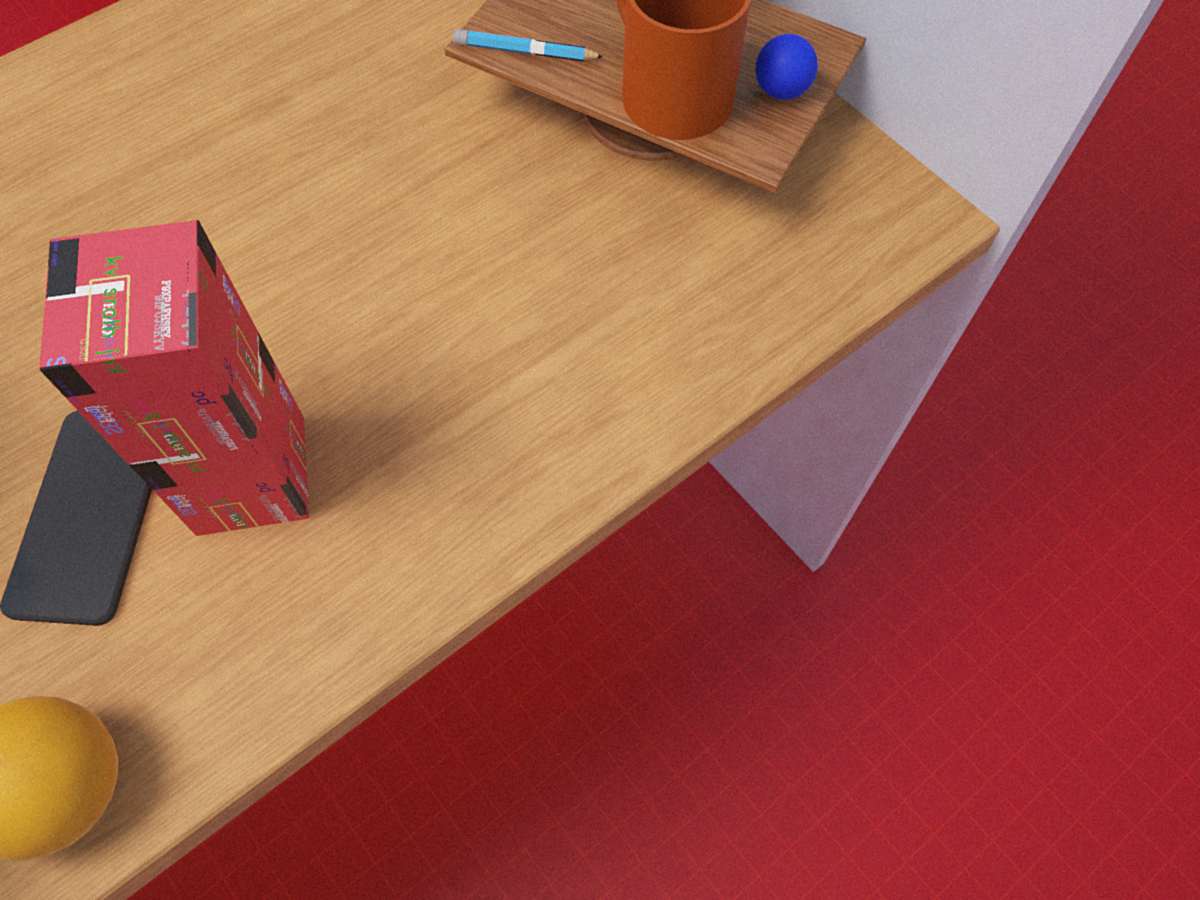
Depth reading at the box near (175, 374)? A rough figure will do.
Estimated at 19in.

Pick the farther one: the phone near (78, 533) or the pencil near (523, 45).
The pencil, it's more distant.

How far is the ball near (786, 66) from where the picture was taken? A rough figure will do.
27in, roughly.

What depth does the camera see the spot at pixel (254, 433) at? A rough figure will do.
About 21in from the camera.

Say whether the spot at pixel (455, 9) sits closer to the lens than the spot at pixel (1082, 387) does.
yes

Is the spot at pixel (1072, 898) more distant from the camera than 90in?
no

